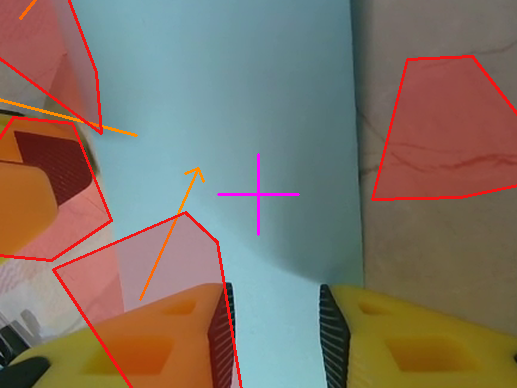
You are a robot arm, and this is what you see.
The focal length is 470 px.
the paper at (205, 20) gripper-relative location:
Left 1 centimeter, up 5 centimeters, forward 2 centimeters.
